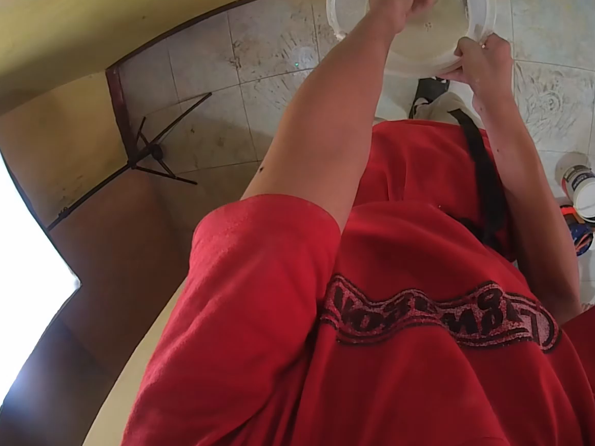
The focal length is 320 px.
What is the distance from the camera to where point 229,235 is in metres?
0.193

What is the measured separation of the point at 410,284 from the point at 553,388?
134mm

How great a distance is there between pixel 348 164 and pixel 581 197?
4.063 ft

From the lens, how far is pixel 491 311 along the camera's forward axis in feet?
0.596

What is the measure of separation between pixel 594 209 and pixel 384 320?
1.271 meters

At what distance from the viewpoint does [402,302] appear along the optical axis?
212mm

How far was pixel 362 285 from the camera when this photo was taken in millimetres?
240

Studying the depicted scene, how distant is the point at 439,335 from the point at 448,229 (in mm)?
113

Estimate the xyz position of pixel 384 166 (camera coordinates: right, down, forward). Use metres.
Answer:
(0.103, -0.070, 0.368)

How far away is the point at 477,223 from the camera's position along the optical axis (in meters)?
0.314

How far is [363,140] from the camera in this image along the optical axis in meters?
0.247

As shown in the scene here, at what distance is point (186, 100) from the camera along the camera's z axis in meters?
1.452

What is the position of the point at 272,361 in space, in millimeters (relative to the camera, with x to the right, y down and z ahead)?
(-16, 73, 157)

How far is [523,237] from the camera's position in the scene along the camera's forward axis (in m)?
0.295

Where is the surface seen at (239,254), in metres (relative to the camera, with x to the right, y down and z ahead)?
(-0.034, 0.017, 0.178)

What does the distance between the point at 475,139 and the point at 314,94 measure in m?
0.272

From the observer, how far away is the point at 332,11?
0.353 m
